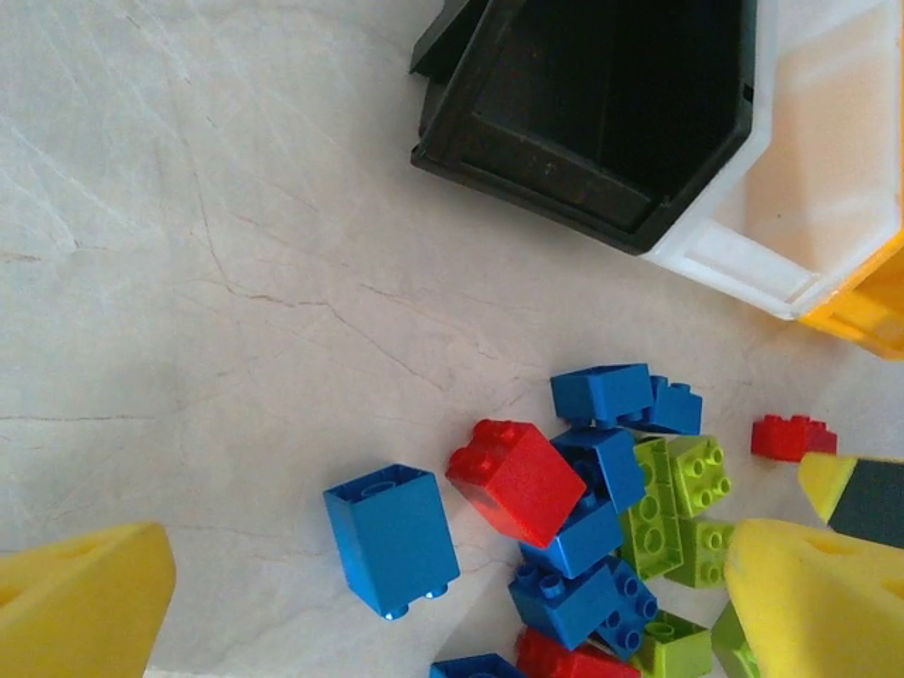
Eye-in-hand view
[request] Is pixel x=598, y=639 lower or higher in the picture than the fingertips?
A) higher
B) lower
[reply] B) lower
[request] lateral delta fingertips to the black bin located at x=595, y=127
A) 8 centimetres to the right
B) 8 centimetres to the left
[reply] A) 8 centimetres to the right
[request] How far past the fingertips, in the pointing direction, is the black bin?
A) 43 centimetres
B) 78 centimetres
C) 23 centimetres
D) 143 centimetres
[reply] C) 23 centimetres
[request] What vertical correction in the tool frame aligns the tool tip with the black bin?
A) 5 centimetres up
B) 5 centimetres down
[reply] A) 5 centimetres up
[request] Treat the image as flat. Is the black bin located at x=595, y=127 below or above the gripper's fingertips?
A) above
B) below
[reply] A) above
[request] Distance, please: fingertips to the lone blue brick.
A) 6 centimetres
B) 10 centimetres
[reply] B) 10 centimetres
